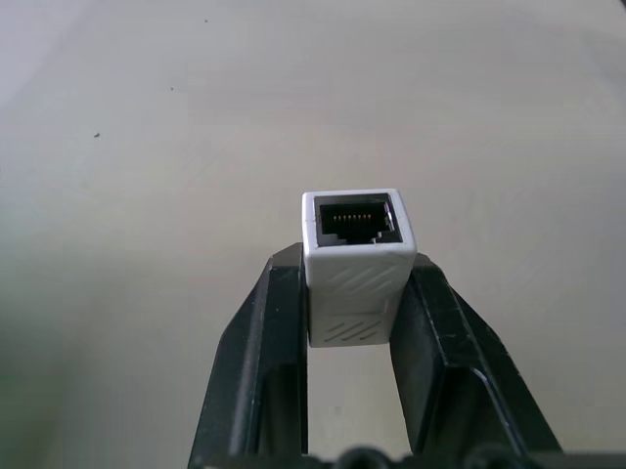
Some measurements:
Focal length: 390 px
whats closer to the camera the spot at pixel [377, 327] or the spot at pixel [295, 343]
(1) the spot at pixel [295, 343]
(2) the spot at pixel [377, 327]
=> 1
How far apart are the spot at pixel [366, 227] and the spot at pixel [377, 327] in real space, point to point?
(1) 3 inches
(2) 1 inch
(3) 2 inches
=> 2
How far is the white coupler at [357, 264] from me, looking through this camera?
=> 3 inches
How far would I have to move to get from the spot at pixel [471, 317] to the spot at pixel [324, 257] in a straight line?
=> 1 inch
